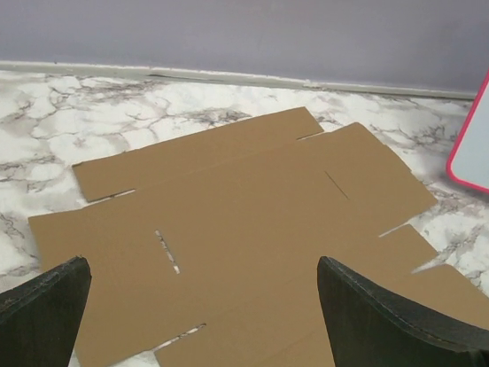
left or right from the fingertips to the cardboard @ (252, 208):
right
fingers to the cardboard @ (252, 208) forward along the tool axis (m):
0.238
